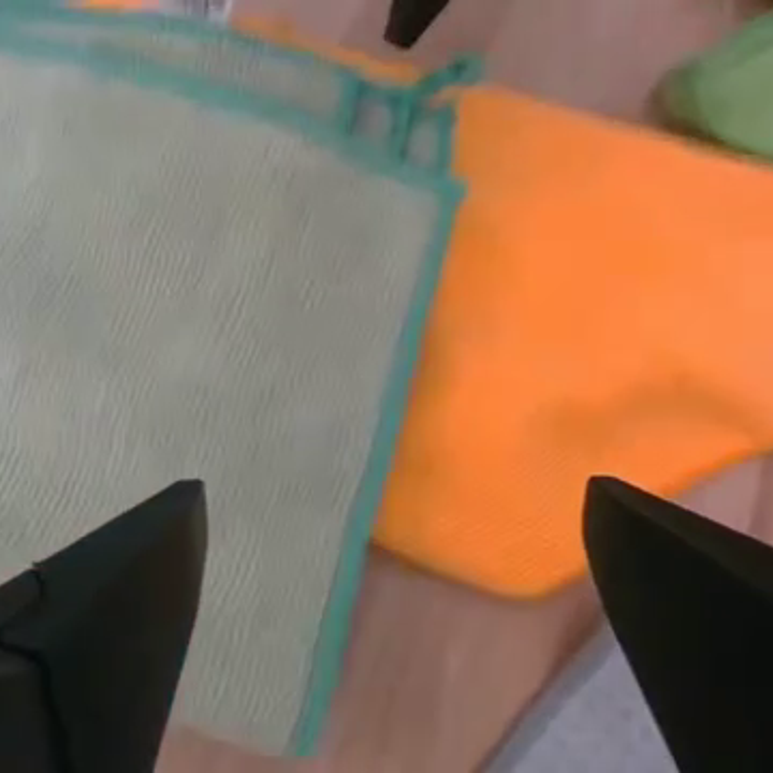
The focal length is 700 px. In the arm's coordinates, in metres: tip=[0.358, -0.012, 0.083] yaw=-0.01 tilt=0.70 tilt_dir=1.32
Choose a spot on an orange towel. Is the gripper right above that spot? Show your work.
Orange towel: pixel (653, 323)
Spot straight below the gripper: (311, 564)
Offset right in the image: about 0.104 m
Offset up in the image: about 0.073 m
Image right, in the arm's axes = (cos(yaw), sin(yaw)) = (cos(-0.01), sin(-0.01)) = (1.000, -0.010)
Image up, in the arm's axes = (-sin(yaw), cos(yaw)) = (0.010, 1.000)
Move = offset right * image right + offset up * image up = 0.104 * (1.000, -0.010) + 0.073 * (0.010, 1.000) = (0.105, 0.072) m
Goal = tip + move = (0.358, -0.012) + (0.105, 0.072) = (0.463, 0.060) m
Length of the move = sqrt(0.105^2 + 0.072^2) = 0.127 m
Lined up (within 0.02 m)? 0.127 >= 0.02, so no
